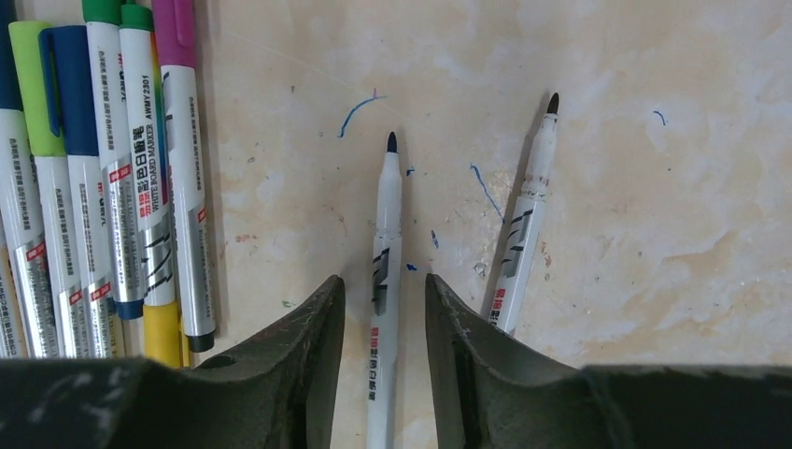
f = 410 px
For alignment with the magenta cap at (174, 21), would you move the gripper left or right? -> Left.
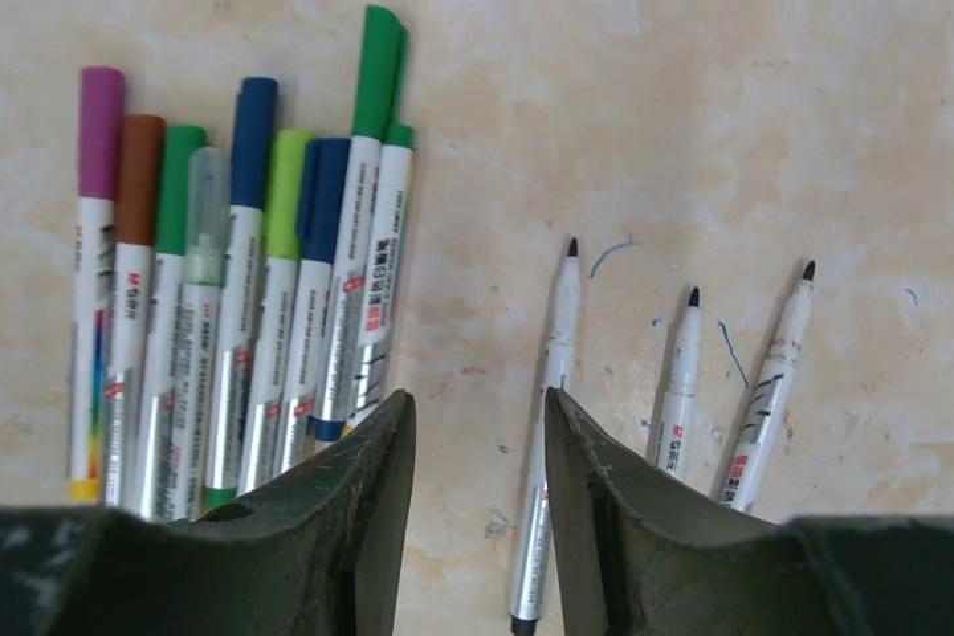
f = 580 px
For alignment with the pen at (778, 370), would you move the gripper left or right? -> Right.
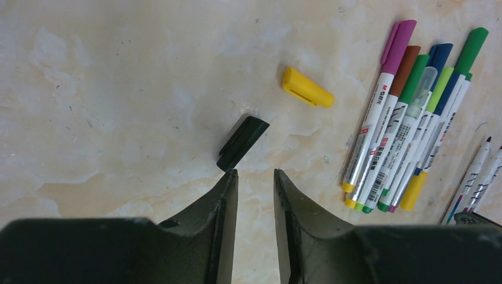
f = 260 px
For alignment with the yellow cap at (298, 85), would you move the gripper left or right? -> Right.
